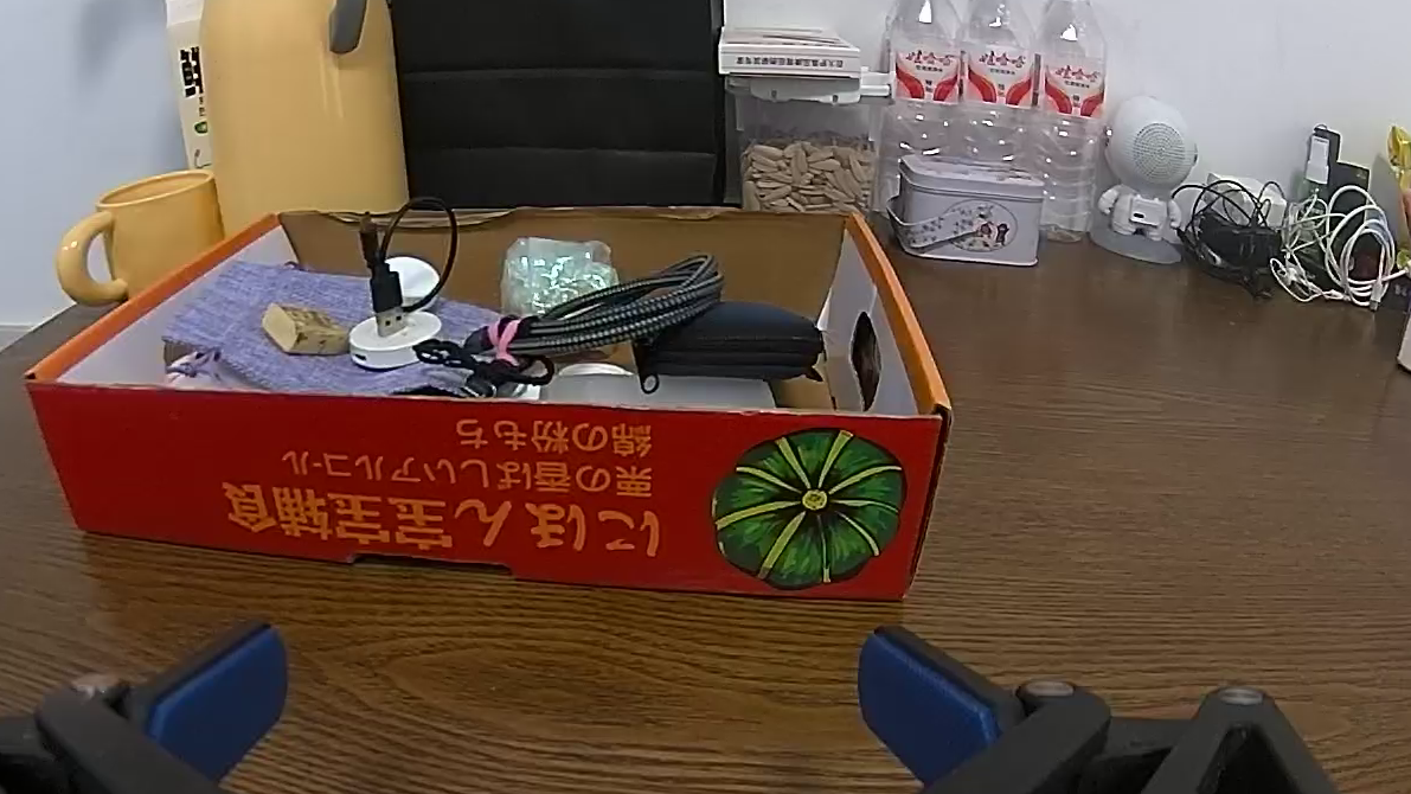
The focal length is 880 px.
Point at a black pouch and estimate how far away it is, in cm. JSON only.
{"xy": [733, 338], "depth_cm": 31.6}
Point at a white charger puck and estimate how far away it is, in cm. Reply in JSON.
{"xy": [393, 344], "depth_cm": 35.7}
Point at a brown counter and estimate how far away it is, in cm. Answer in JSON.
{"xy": [1166, 517], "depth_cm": 30.5}
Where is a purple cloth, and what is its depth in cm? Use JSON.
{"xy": [220, 317], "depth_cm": 34.3}
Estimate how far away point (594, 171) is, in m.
0.653
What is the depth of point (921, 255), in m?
0.600
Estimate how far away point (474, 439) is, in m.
0.268
